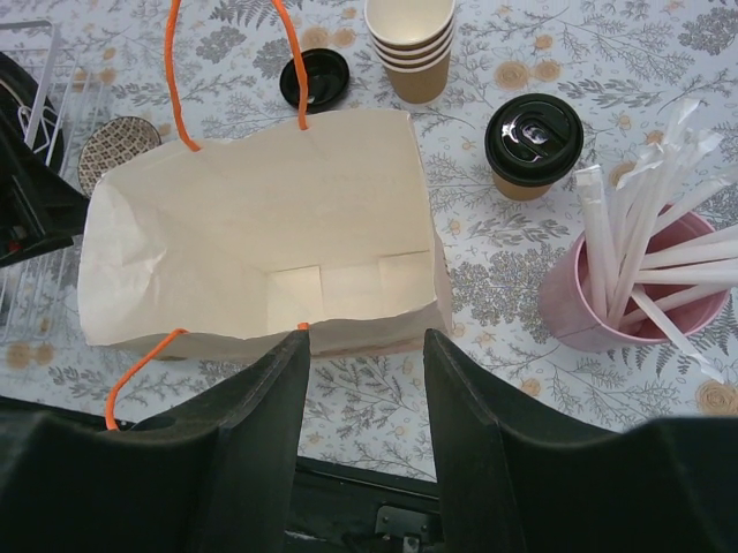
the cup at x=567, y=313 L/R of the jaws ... Right.
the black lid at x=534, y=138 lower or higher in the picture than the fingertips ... Higher.
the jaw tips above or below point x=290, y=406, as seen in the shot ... Above.
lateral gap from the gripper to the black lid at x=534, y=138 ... Right 150 mm.
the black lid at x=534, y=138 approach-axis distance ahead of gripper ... 283 mm.
